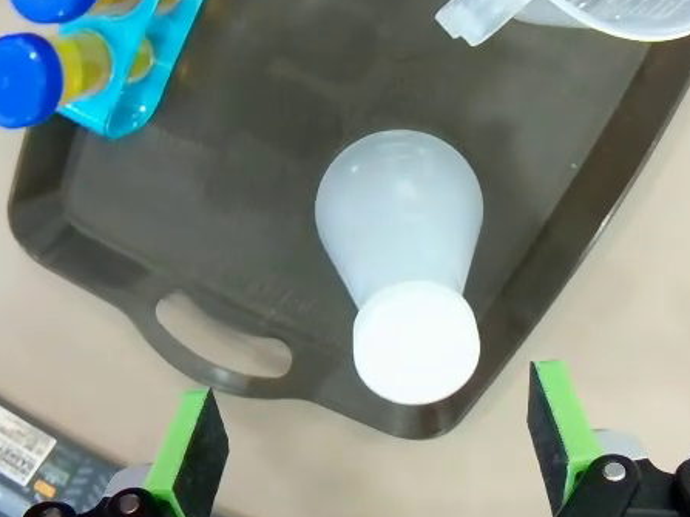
Find the depth of the flask at pixel (x=405, y=255). In millimetres, please. Use a full sentence.
The estimated depth of the flask at pixel (x=405, y=255) from the camera is 183 mm.
How much distance separates the camera from point (x=621, y=210)? In millimetres, please. Use a full sentence.
Judging by eye, point (x=621, y=210) is 290 mm from the camera.
Say the depth of point (x=463, y=111). In millimetres, please. Use a full sentence.
From the viewpoint of this photo, point (x=463, y=111) is 268 mm away.
Depth of point (x=2, y=488) from the viewer? In millimetres, please. Use a full sentence.
Point (x=2, y=488) has a depth from the camera of 305 mm.
In terms of distance from the camera, does point (x=187, y=331) exceed point (x=429, y=28)?
Yes.
Given point (x=388, y=201) and point (x=642, y=30), return the one closer to the camera. Use a full sentence.
Weighing point (x=388, y=201) against point (x=642, y=30) for camera distance, the nearer is point (x=642, y=30).
